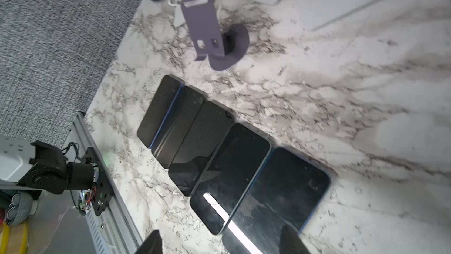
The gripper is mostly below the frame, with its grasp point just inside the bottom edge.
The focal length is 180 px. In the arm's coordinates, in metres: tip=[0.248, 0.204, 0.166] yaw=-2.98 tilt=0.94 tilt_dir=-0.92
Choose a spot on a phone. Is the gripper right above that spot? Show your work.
Phone: at (226, 178)
Going straight down, the gripper lands at: (277, 219)
Error right in the image: about -0.065 m
Error up in the image: about 0.049 m
Image right, in the arm's axes = (cos(yaw), sin(yaw)) = (cos(-2.98), sin(-2.98)) = (-0.987, -0.161)
Image up, in the arm's axes = (-sin(yaw), cos(yaw)) = (0.161, -0.987)
Move = error right * image right + error up * image up = -0.065 * (-0.987, -0.161) + 0.049 * (0.161, -0.987) = (0.072, -0.038) m
Target = tip + move = (0.248, 0.204) + (0.072, -0.038) = (0.320, 0.166) m
Distance to move = sqrt(0.072^2 + (-0.038)^2) = 0.081 m
Lined up (within 0.02 m)? 0.081 >= 0.02, so no
